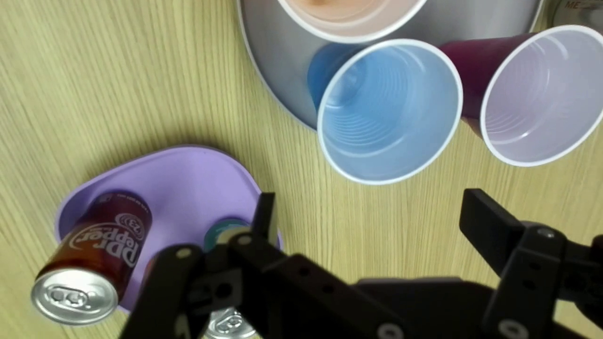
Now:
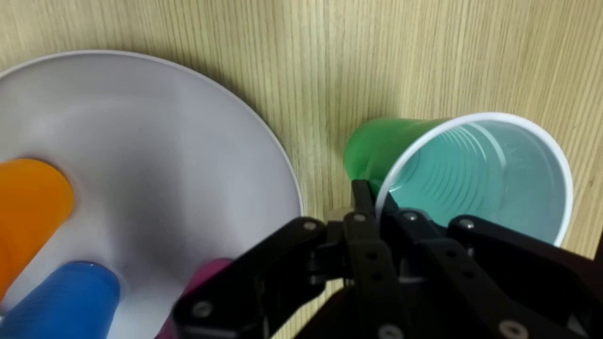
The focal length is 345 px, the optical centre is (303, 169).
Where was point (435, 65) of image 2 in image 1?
out of view
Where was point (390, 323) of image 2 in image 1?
on the gripper
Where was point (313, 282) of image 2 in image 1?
on the gripper
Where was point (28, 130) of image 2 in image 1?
out of view
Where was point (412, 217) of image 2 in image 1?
on the gripper
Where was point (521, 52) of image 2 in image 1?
out of view
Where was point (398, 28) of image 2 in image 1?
out of view
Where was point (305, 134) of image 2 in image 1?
out of view
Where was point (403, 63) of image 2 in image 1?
out of view
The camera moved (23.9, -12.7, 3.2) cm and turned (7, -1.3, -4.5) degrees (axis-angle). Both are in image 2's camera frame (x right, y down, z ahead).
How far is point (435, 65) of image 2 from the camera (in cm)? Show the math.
Match in image 1: out of view, so can't triangulate
Depth ≈ 26.4 cm
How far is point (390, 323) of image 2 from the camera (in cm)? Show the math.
Match in image 1: it moves with the camera, so can't triangulate
Depth ≈ 7.3 cm
